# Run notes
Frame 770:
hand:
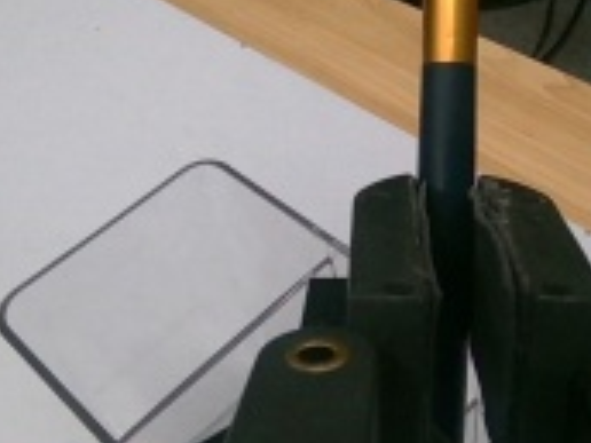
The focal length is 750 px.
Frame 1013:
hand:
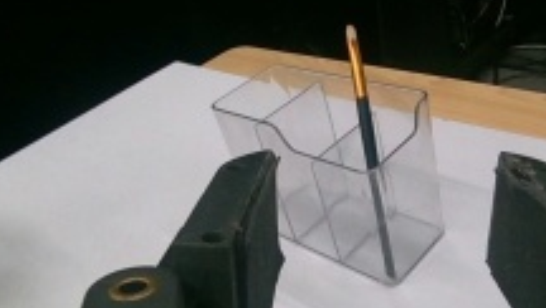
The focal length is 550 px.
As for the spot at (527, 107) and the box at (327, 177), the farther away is the spot at (527, 107).
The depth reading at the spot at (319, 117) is 36 centimetres.
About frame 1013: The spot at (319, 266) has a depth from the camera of 35 centimetres.
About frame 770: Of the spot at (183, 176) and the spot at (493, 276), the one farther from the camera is the spot at (183, 176).
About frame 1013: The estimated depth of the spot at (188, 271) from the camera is 8 centimetres.
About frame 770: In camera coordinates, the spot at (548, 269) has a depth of 8 centimetres.
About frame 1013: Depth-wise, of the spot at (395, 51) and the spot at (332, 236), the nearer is the spot at (332, 236).
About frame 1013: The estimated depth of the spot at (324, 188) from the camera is 31 centimetres.
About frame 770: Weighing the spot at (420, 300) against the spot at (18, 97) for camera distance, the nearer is the spot at (420, 300).
